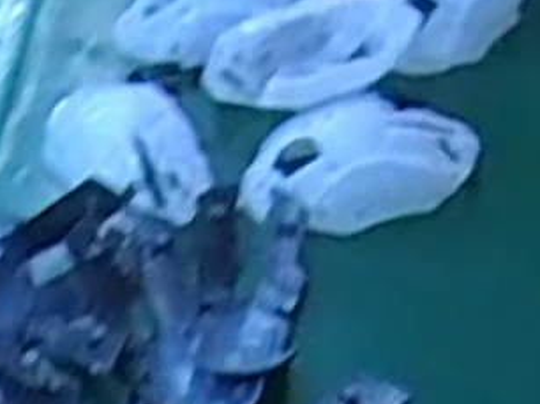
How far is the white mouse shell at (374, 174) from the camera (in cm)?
64.6
